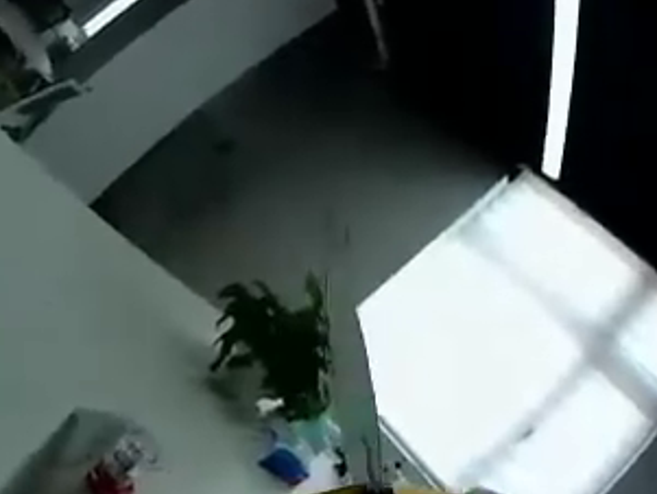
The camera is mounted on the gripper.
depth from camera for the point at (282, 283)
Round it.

3.0 m

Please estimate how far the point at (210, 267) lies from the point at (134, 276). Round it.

2.0 m

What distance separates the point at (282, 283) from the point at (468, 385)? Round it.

1.3 m

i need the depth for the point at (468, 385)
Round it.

2.4 m

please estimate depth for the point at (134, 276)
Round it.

1.2 m

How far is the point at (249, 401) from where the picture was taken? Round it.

1.1 m

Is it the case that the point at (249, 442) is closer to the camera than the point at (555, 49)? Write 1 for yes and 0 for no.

1

